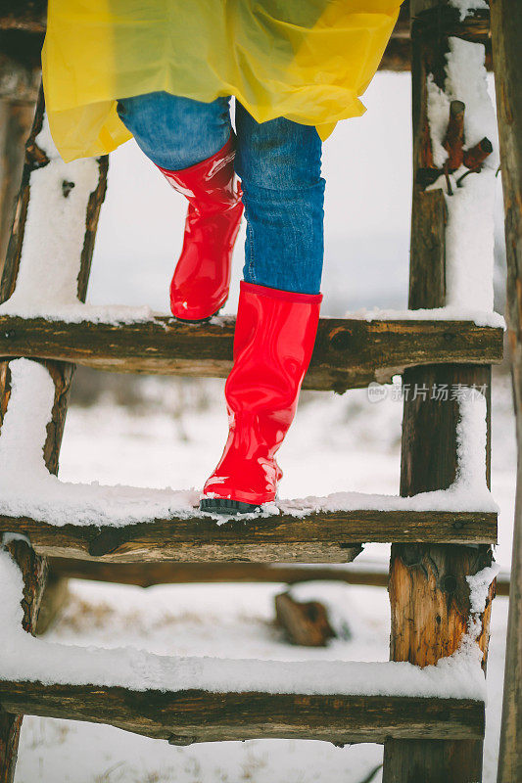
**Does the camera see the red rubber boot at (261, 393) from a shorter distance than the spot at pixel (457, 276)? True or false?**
true

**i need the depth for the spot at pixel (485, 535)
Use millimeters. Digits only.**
1169

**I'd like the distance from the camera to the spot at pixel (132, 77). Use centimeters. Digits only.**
100.6

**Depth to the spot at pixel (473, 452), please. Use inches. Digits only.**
48.6

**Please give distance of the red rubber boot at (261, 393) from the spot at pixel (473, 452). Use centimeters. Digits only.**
36.7

